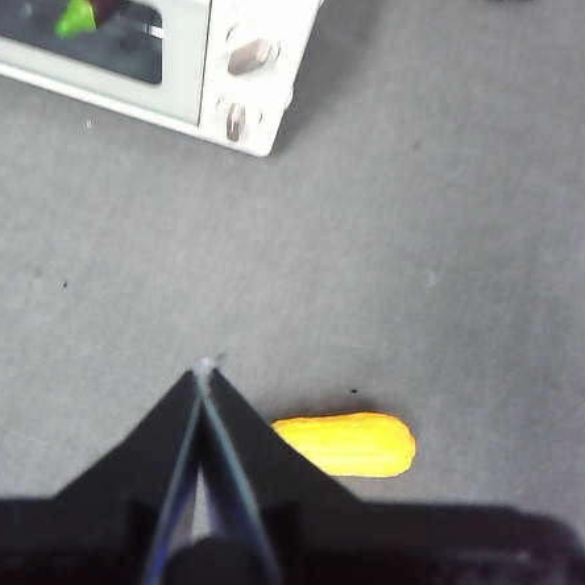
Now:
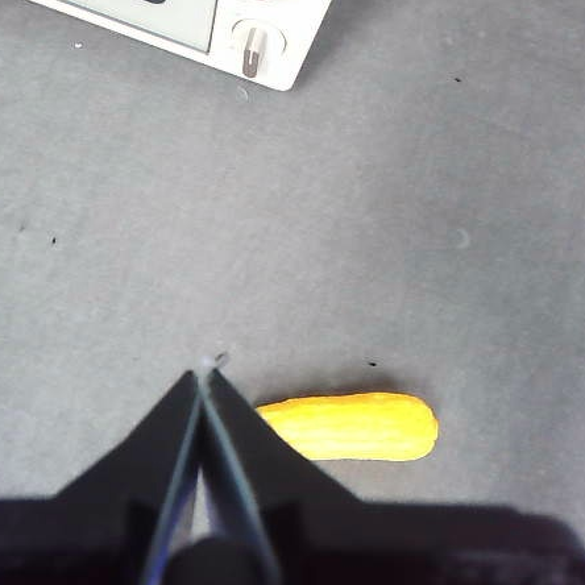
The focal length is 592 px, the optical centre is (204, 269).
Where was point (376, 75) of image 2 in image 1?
[344, 143]
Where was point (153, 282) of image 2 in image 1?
[153, 320]
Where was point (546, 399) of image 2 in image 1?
[517, 423]
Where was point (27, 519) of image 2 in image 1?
on the gripper
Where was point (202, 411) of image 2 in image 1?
on the gripper
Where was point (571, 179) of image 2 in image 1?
[523, 227]
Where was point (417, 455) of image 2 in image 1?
[396, 471]
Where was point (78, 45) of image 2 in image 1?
[89, 123]
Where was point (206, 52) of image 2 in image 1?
[196, 124]
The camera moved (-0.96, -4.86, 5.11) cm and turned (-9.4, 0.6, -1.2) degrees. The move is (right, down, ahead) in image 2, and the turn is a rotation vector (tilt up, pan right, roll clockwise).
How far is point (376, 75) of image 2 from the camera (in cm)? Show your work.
Match in image 1: (344, 143)
Lens distortion: small
With the camera's turn undone = (344, 143) rotated by (9.4, -0.6, 1.2) degrees = (348, 40)
Shift in y = 40 - 75 = -35 px
Pixels from centre = 40 - 269 = -229 px
Depth = (focal length * move down - pixels from centre * move ahead) / shift = (592 * (-4.86) - (-229) * 5.11) / (-35) = (-2877.12 - (-1170.19)) / (-35) = -1706.93 / (-35) = 48.8 cm
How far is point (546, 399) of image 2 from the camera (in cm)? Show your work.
Match in image 1: (517, 423)
Lens distortion: small
With the camera's turn undone = (517, 423) rotated by (9.4, -0.6, 1.2) degrees = (498, 328)
Shift in y = 328 - 399 = -71 px
Pixels from centre = 328 - 269 = 59 px
Depth = (focal length * move down - pixels from centre * move ahead) / shift = (592 * (-4.86) - 59 * 5.11) / (-71) = (-2877.12 - 301.49) / (-71) = -3178.61 / (-71) = 44.8 cm
